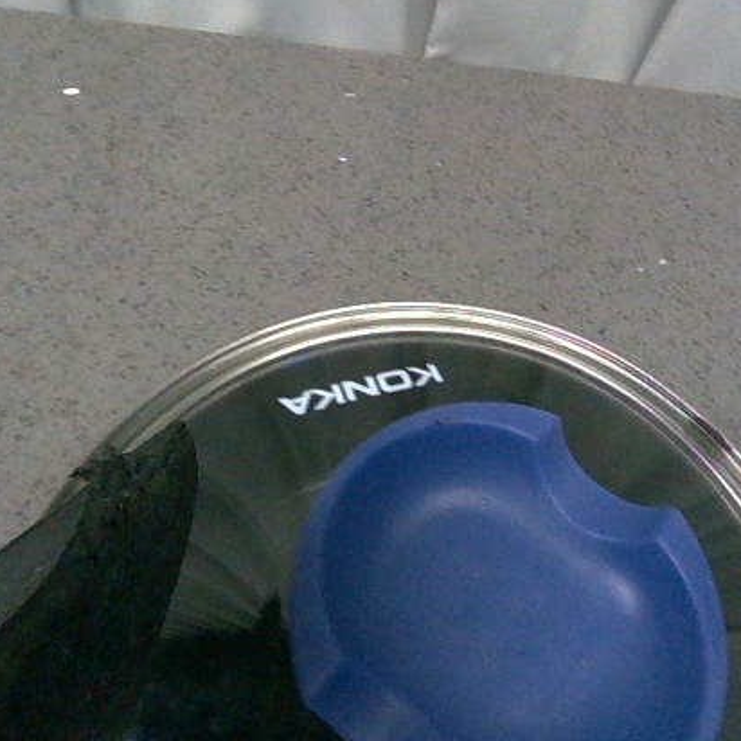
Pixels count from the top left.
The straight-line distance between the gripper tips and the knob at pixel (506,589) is 19 mm.
